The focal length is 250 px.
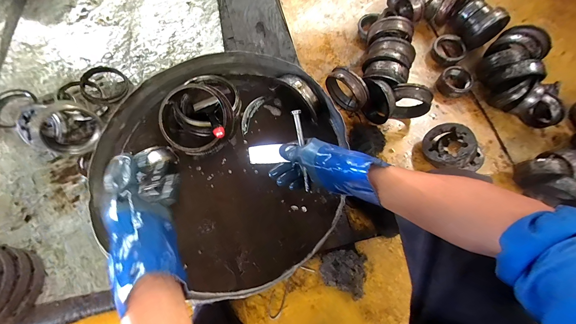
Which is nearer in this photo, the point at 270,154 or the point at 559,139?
the point at 270,154

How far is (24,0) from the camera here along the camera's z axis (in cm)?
124.9

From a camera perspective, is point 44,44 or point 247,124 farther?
point 44,44

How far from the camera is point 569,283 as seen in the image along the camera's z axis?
0.241m

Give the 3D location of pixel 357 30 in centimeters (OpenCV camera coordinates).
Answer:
(33.7, -63.4, 121.4)

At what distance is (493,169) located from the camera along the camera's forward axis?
3.259ft

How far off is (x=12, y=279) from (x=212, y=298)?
0.735m

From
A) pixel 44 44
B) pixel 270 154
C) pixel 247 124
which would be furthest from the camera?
pixel 44 44

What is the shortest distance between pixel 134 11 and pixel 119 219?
1.320m

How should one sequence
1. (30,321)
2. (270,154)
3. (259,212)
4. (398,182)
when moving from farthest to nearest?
(30,321) > (259,212) > (270,154) > (398,182)

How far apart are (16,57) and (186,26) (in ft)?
2.432

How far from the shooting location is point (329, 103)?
24.15 inches

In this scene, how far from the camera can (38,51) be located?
1147 millimetres

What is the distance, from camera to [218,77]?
2.254ft

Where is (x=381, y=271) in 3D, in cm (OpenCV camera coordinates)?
(31.0, 36.4, 83.7)

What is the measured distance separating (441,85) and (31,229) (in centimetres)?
171.6

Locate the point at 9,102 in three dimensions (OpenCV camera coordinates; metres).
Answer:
(-1.110, -0.237, 1.004)

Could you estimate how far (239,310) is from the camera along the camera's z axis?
80.9cm

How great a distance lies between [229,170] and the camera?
616 millimetres

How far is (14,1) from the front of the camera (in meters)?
1.251

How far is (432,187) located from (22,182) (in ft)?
4.373

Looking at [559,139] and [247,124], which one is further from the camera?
[559,139]

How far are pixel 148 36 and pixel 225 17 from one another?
366 mm
